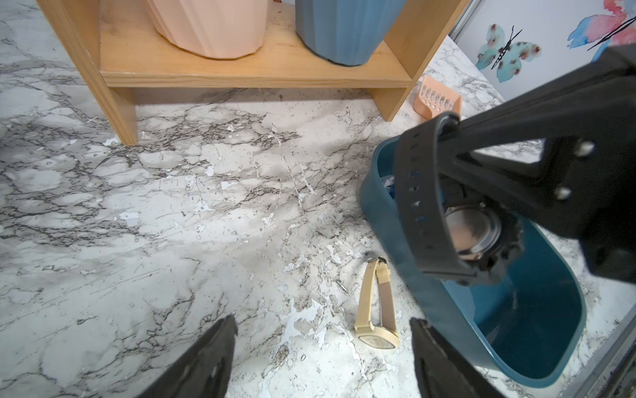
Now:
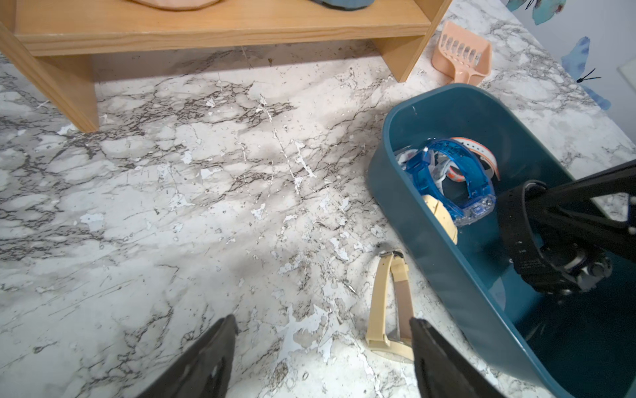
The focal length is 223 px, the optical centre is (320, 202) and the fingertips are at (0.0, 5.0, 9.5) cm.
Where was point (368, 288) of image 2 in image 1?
[357, 288]
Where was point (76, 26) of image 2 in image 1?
[144, 67]
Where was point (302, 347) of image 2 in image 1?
[301, 333]
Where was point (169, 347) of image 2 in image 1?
[190, 326]
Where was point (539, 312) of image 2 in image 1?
[498, 314]
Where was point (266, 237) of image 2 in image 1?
[273, 240]
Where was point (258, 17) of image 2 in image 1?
[278, 67]
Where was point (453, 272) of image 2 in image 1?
[425, 276]
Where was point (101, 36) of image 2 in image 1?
[162, 76]
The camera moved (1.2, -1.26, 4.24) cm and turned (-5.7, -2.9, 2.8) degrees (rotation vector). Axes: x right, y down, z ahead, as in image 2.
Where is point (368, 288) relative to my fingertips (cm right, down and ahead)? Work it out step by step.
Match in image 1: (357, 288)
Lens distortion: small
With the camera's turn undone = (357, 288) rotated by (5.7, 2.9, -2.8) degrees = (371, 262)
Disparity in y = 262 - 288 = -26 px
Pixels from centre = 262 - 202 = 60 px
Depth = (focal length * move down - pixels from centre * move ahead) / disparity = (223 * (-1.26) - 60 * 4.24) / (-26) = (-280.98 - 254.4) / (-26) = -535.38 / (-26) = 20.6 cm
Right of the camera ≈ 4.4 cm
Down from the camera ≈ 7.4 cm
From the fingertips = (right, down, depth) - fingertips = (4.4, 7.4, 20.6) - (0.0, 5.0, 9.5) = (4.4, 2.4, 11.1) cm
Between the fingers? no
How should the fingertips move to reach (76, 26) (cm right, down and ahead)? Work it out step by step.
Match in image 1: (144, 67)
Lens distortion: small
With the camera's turn undone = (144, 67) rotated by (5.7, 2.9, -2.8) degrees = (144, 50)
Disparity in x = 144 - 76 = 68 px
Pixels from centre = 144 - 320 = -176 px
Depth = (focal length * move right - pixels from centre * move ahead) / disparity = (223 * 1.2 - (-176) * 4.24) / 68 = (267.6 - (-746.24)) / 68 = 1013.84 / 68 = 14.9 cm
Right of the camera ≈ -16.3 cm
Down from the camera ≈ -11.0 cm
From the fingertips = (right, down, depth) - fingertips = (-16.3, -11.0, 14.9) - (0.0, 5.0, 9.5) = (-16.3, -16.0, 5.4) cm
Between the fingers? no
